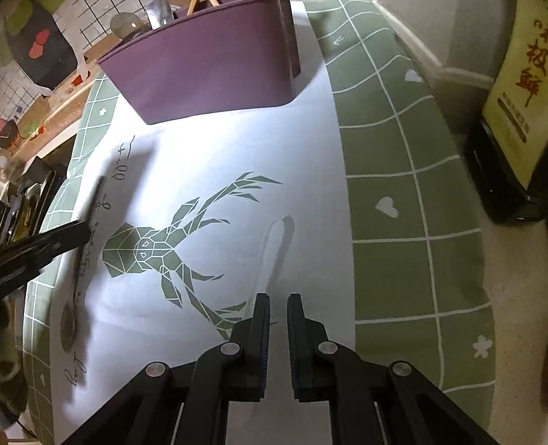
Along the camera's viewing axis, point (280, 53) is 154 millimetres out.
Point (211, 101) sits 203 millimetres from the camera.
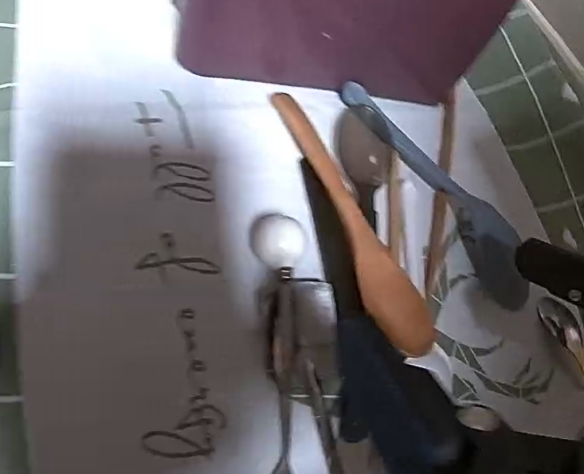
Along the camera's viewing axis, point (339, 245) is 221 millimetres out.
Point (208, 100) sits 235 millimetres from the camera.
